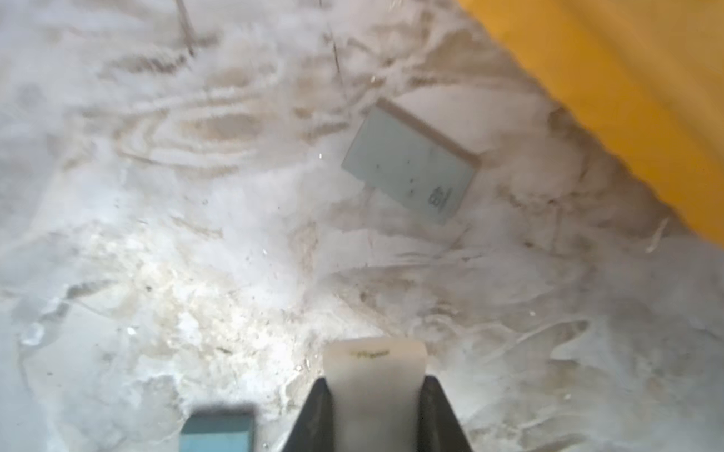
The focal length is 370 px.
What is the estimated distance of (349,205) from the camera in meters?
0.145

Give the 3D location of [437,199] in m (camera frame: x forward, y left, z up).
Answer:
(0.137, -0.028, 0.010)

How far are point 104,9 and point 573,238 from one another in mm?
194

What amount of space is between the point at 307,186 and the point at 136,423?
10.6 centimetres

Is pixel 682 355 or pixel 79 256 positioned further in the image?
pixel 682 355

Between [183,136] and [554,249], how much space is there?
0.496ft

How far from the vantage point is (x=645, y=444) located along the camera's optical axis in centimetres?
17.6

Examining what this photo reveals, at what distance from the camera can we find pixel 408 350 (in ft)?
0.293

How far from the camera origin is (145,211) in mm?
139

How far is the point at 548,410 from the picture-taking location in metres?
0.168

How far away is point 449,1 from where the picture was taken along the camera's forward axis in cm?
13.3

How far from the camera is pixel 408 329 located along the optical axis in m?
0.156

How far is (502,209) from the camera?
0.493ft

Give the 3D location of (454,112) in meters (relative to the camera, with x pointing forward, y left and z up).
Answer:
(0.141, -0.036, 0.042)

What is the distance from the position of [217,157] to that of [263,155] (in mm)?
16

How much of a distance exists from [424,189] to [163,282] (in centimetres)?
10.2

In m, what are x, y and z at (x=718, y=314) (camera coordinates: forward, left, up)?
(0.168, -0.162, -0.037)

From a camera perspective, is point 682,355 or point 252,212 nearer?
point 252,212

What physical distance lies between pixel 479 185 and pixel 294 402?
109 mm

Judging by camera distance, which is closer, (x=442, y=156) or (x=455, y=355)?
(x=442, y=156)

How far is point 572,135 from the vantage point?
0.147m
